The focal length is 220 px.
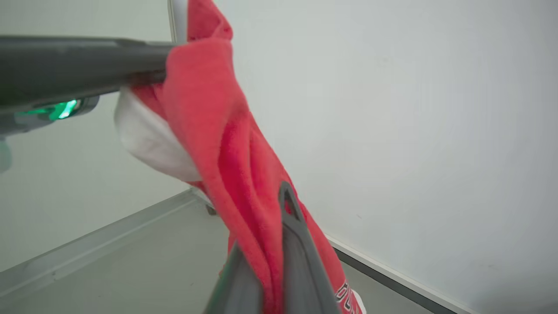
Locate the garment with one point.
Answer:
[205,100]

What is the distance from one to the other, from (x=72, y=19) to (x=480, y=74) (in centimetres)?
94.9

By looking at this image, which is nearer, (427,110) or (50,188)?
(427,110)

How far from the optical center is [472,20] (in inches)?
13.38

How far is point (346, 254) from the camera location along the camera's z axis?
70.2cm

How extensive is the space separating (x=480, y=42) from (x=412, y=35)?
11.6 cm

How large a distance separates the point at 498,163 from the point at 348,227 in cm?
40.2

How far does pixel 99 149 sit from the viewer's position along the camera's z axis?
623mm

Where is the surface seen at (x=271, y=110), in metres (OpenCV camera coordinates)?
(-0.026, -0.220, 0.728)

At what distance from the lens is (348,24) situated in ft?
1.564

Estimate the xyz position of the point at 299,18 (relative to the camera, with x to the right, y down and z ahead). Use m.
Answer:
(0.054, -0.412, 0.548)

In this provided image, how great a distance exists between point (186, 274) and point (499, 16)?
91.5 cm

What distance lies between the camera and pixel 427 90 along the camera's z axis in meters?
0.422

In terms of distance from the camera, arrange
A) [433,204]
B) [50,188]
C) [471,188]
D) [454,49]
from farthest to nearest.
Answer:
[50,188] → [433,204] → [471,188] → [454,49]

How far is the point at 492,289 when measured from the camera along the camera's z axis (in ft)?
1.501

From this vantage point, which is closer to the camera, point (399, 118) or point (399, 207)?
point (399, 118)

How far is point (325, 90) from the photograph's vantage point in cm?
57.1

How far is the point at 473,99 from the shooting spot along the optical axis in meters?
0.378
